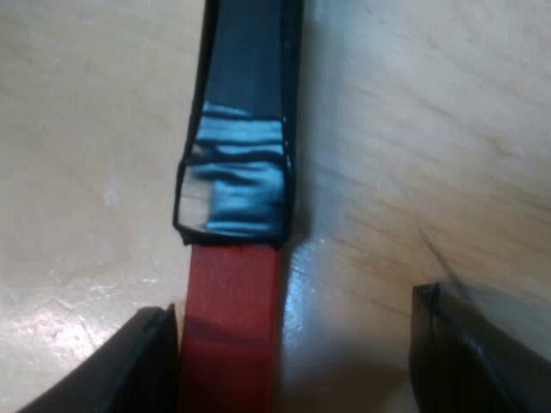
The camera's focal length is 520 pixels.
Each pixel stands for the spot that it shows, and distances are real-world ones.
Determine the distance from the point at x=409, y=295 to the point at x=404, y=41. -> They're about 65 mm apart.
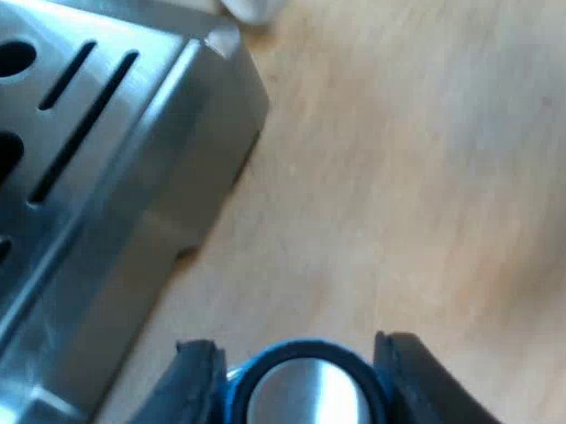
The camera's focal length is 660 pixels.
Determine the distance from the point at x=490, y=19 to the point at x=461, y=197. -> They're about 103 mm apart.
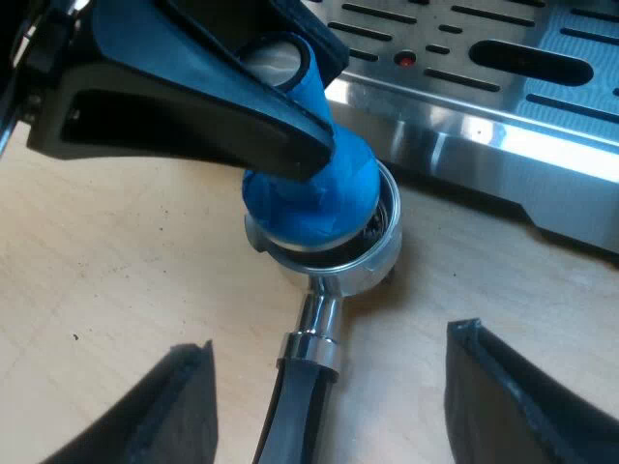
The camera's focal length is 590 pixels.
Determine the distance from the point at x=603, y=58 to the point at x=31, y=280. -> They're about 305 mm apart.
